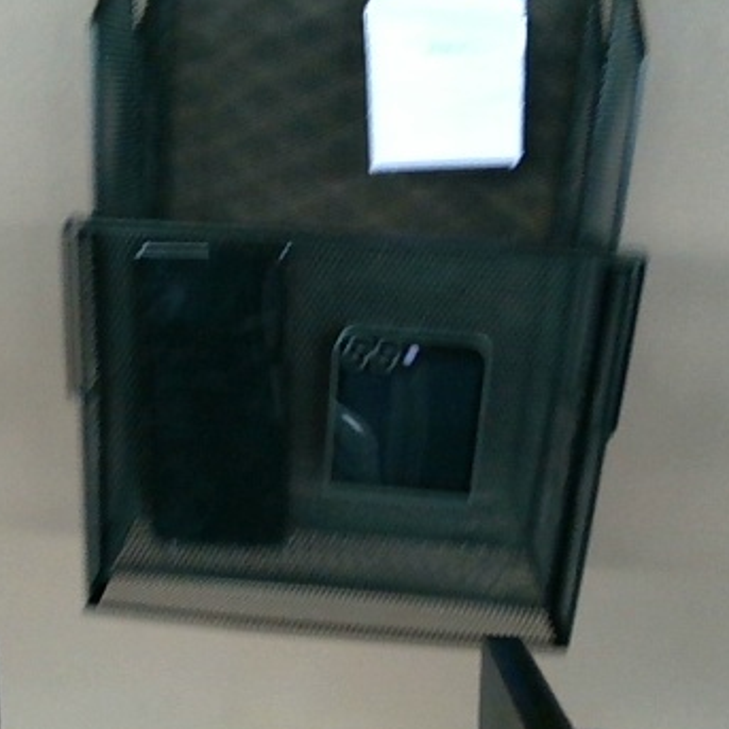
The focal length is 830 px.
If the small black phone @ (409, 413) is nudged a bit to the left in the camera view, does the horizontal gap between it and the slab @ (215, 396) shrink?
yes
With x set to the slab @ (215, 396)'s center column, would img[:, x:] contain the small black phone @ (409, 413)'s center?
yes
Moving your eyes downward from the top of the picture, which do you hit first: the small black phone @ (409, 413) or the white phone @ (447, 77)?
the white phone
